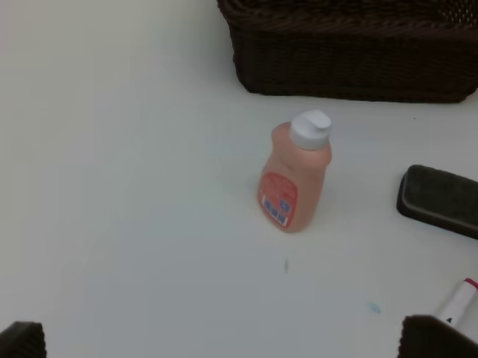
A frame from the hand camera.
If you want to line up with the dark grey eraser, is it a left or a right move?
right

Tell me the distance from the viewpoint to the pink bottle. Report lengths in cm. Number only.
36.4

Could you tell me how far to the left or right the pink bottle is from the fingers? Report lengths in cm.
6.0 right

